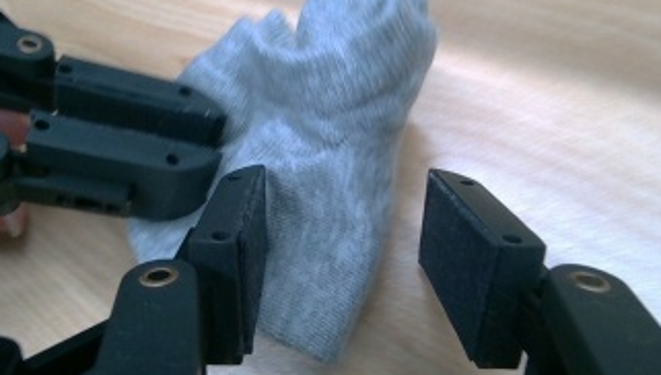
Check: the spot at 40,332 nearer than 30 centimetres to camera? yes
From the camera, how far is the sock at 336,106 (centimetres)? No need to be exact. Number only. 9
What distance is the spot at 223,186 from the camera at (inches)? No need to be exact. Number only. 3
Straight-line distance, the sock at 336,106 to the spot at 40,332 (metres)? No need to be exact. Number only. 0.11
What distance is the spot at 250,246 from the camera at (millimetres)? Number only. 75
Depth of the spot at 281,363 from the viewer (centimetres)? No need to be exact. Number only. 11
